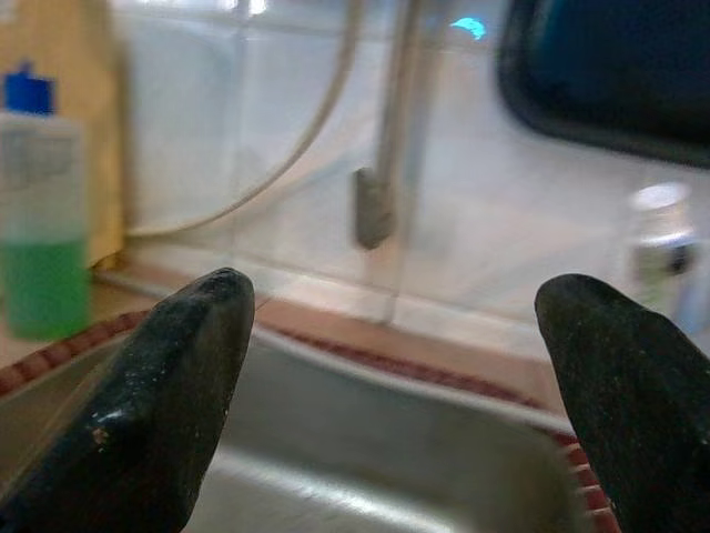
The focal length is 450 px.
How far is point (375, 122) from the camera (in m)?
0.424
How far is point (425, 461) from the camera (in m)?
0.399
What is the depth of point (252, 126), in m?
0.457
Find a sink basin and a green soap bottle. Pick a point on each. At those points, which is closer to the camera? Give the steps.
Sink basin: at (415, 478), depth: about 40.7 cm
Green soap bottle: at (42, 204), depth: about 32.3 cm
Depths: 32.3 < 40.7
Answer: green soap bottle
